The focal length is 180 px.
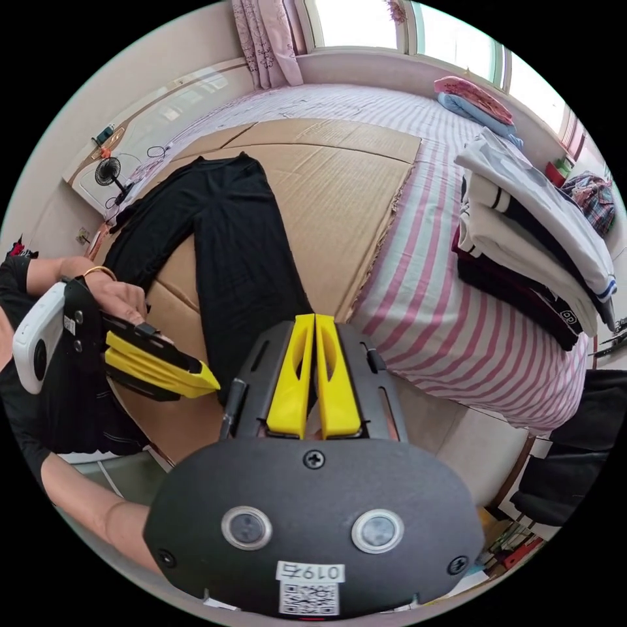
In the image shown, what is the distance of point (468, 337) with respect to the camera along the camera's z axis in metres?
0.201

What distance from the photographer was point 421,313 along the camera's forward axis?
0.217 m

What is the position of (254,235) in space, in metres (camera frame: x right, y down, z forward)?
(-0.093, -0.125, 0.255)

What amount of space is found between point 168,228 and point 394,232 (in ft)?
1.520

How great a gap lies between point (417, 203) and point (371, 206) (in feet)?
0.365

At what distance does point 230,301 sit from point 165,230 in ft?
0.980

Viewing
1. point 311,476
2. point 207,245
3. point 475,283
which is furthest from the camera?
point 207,245

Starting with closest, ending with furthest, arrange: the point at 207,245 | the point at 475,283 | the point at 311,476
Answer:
the point at 311,476 → the point at 475,283 → the point at 207,245

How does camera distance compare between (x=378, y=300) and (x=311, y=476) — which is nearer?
(x=311, y=476)

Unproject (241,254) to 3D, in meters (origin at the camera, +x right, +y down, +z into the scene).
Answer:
(-0.107, -0.092, 0.246)

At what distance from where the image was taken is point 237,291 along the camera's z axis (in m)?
0.227

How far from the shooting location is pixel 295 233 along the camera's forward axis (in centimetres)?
24.6

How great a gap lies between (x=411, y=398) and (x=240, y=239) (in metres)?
0.813

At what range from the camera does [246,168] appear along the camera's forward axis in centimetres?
32.0

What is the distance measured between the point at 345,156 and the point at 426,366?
44.4 cm

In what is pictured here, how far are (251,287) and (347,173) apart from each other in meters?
0.280

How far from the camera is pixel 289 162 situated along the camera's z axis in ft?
1.048

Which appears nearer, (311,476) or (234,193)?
(311,476)

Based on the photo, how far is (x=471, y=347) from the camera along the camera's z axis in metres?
0.199

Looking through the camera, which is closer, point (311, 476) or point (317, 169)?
point (311, 476)

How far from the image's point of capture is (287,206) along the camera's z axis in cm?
26.9

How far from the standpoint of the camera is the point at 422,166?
30.3cm

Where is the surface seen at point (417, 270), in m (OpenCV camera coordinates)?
(0.144, -0.067, 0.231)
